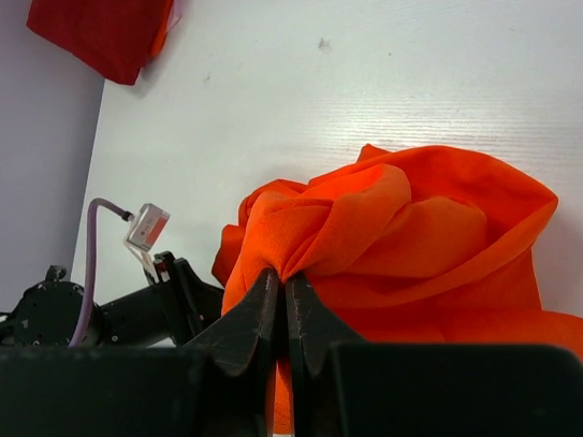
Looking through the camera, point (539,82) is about 35.8cm away.
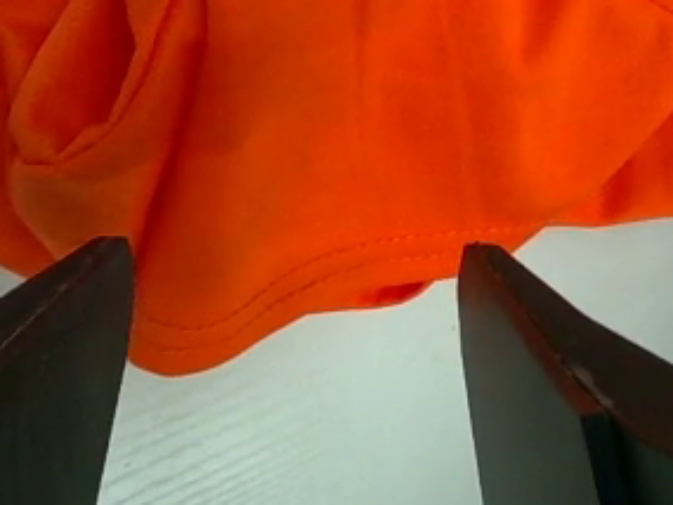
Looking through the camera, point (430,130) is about 18.8cm away.
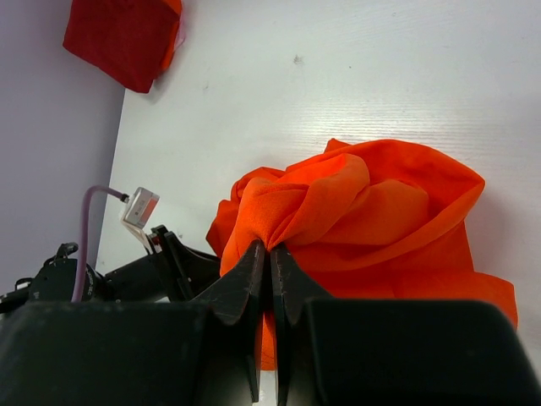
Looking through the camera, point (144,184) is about 68.8cm away.
